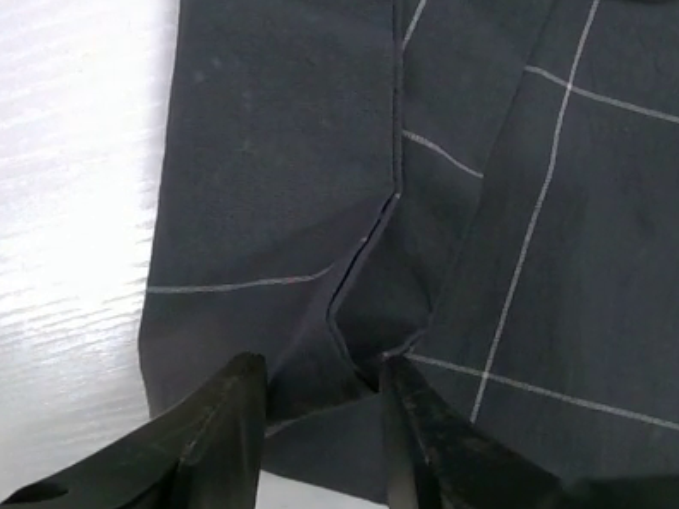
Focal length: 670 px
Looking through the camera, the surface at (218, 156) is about 0.18 meters away.
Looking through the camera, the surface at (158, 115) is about 0.19 meters away.
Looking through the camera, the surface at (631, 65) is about 0.19 meters away.
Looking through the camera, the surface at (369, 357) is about 0.18 meters away.
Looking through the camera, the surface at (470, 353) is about 0.19 meters away.
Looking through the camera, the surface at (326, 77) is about 0.18 meters away.
